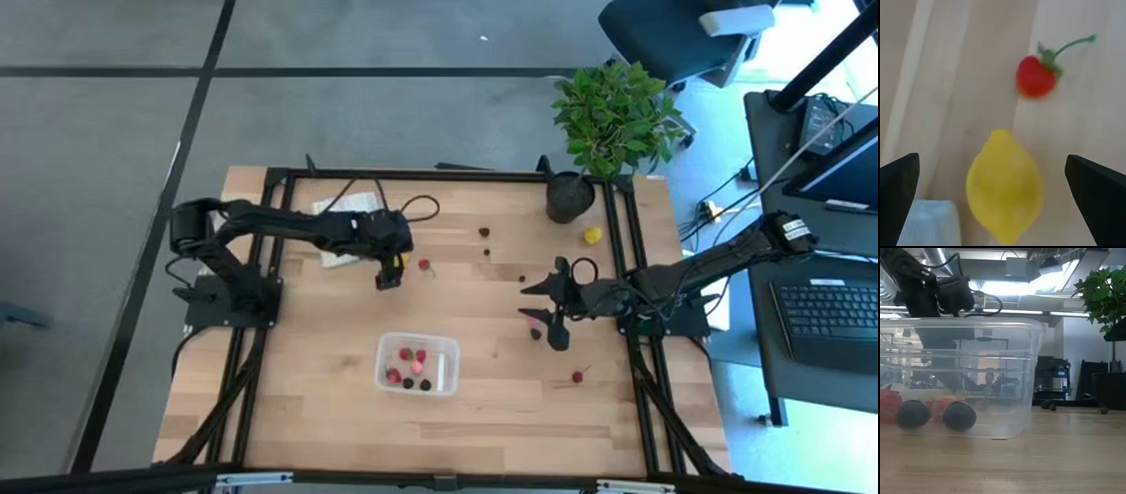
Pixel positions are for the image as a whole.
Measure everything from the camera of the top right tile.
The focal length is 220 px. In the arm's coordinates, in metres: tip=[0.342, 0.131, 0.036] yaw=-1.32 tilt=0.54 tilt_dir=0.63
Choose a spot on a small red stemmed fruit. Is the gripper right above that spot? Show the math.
Small red stemmed fruit: pixel (1036, 75)
Spot straight below the gripper: (999, 162)
Offset right in the image ≈ 0.024 m
Offset up in the image ≈ 0.057 m
Image right, in the arm's axes = (cos(yaw), sin(yaw)) = (cos(-1.32), sin(-1.32)) = (0.248, -0.969)
Image up, in the arm's axes = (-sin(yaw), cos(yaw)) = (0.969, 0.248)
Move = offset right × image right + offset up × image up = 0.024 × (0.248, -0.969) + 0.057 × (0.969, 0.248) = (0.061, -0.009) m
Target = tip + move = (0.342, 0.131) + (0.061, -0.009) = (0.403, 0.122) m
Length of the move = √(0.061² + (-0.009)²) = 0.062 m
Lined up (within 0.02 m)? 0.062 ≥ 0.02, so no
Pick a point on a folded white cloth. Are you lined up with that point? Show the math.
Folded white cloth: pixel (928, 221)
Spot straight below the gripper: (999, 162)
Offset right in the image ≈ -0.044 m
Offset up in the image ≈ -0.036 m
Image right, in the arm's axes = (cos(yaw), sin(yaw)) = (cos(-1.32), sin(-1.32)) = (0.248, -0.969)
Image up, in the arm's axes = (-sin(yaw), cos(yaw)) = (0.969, 0.248)
Move = offset right × image right + offset up × image up = -0.044 × (0.248, -0.969) + (-0.036) × (0.969, 0.248) = (-0.046, 0.034) m
Target = tip + move = (0.342, 0.131) + (-0.046, 0.034) = (0.296, 0.165) m
Length of the move = √((-0.046)² + 0.034²) = 0.057 m
Lined up (within 0.02 m)? 0.057 ≥ 0.02, so no
